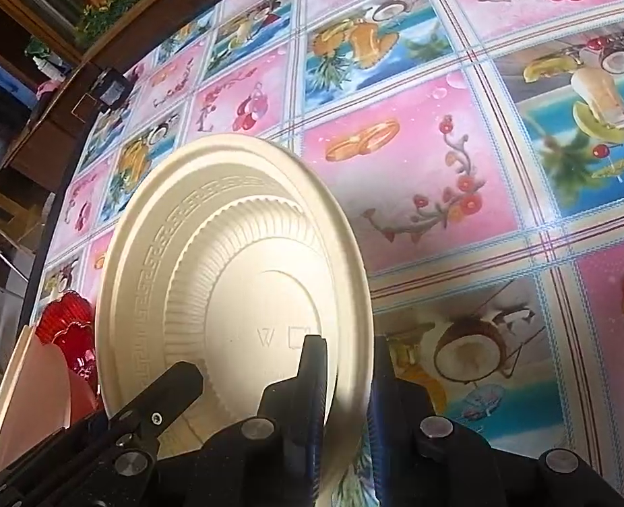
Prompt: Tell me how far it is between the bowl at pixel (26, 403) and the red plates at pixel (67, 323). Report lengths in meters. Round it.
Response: 0.12 m

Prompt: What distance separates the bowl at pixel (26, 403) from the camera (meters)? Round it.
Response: 0.22 m

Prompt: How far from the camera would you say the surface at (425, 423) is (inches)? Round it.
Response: 3 in

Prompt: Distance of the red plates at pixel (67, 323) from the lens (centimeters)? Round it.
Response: 33 cm

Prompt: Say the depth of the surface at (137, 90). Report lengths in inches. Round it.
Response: 23 in

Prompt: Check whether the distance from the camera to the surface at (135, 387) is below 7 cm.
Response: No

